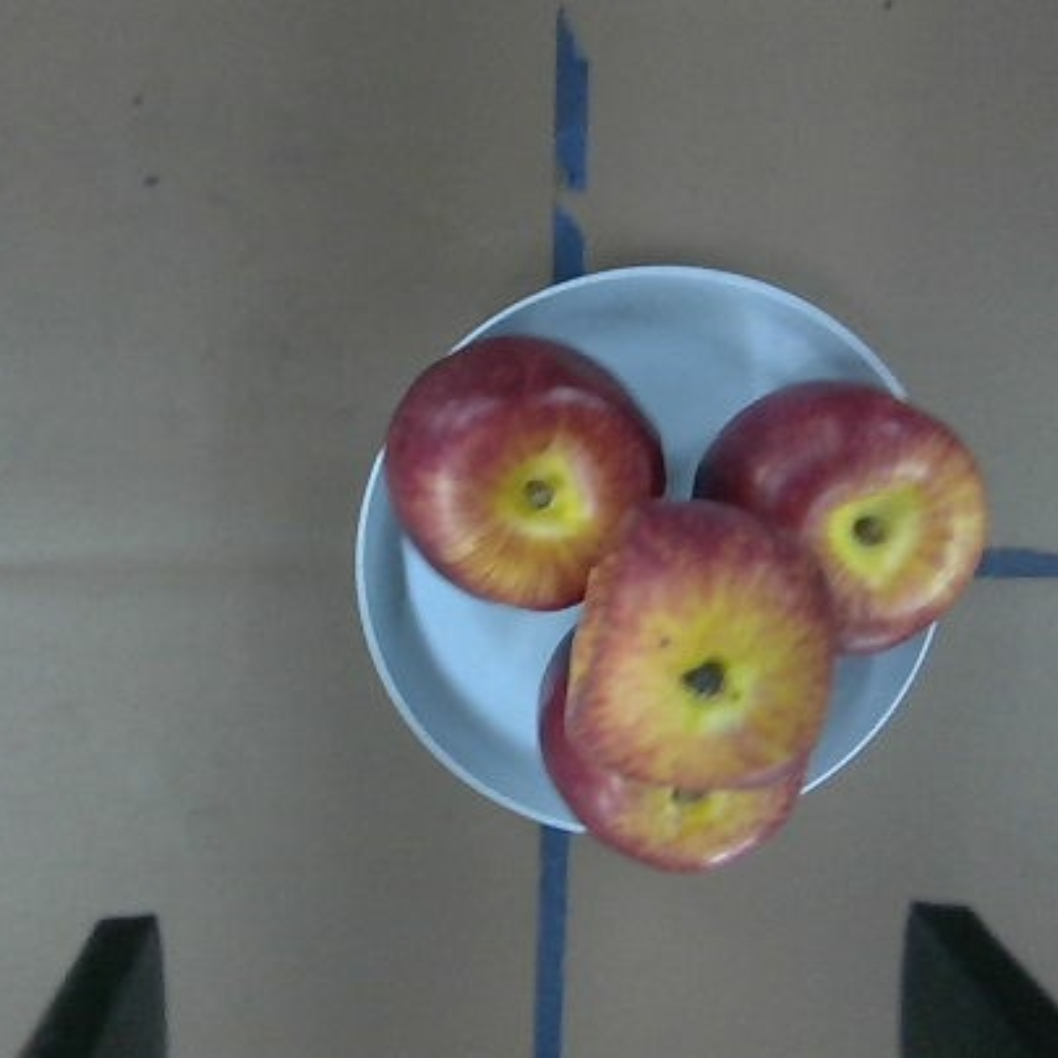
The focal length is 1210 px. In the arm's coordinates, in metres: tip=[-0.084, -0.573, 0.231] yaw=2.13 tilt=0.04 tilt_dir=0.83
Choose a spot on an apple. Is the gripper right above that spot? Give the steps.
Apple: at (521, 448)
Spot straight below the gripper: (469, 591)
Offset right in the image ≈ 0.011 m
Offset up in the image ≈ 0.052 m
Image right, in the arm's axes = (cos(yaw), sin(yaw)) = (cos(2.13), sin(2.13)) = (-0.531, 0.848)
Image up, in the arm's axes = (-sin(yaw), cos(yaw)) = (-0.848, -0.531)
Move = offset right · image right + offset up · image up = 0.011 · (-0.531, 0.848) + 0.052 · (-0.848, -0.531) = (-0.050, -0.018) m
New position = tip + move = (-0.084, -0.573) + (-0.050, -0.018) = (-0.134, -0.591) m
Length of the move = √((-0.050)² + (-0.018)²) = 0.053 m
Lined up (within 0.02 m)? 0.053 ≥ 0.02, so no
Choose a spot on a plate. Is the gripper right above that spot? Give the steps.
Plate: at (696, 338)
Spot straight below the gripper: (469, 591)
Offset right in the image ≈ 0.070 m
Offset up in the image ≈ 0.079 m
Image right, in the arm's axes = (cos(yaw), sin(yaw)) = (cos(2.13), sin(2.13)) = (-0.531, 0.848)
Image up, in the arm's axes = (-sin(yaw), cos(yaw)) = (-0.848, -0.531)
Move = offset right · image right + offset up · image up = 0.070 · (-0.531, 0.848) + 0.079 · (-0.848, -0.531) = (-0.104, 0.017) m
New position = tip + move = (-0.084, -0.573) + (-0.104, 0.017) = (-0.188, -0.556) m
Length of the move = √((-0.104)² + 0.017²) = 0.105 m
Lined up (within 0.02 m)? 0.105 ≥ 0.02, so no
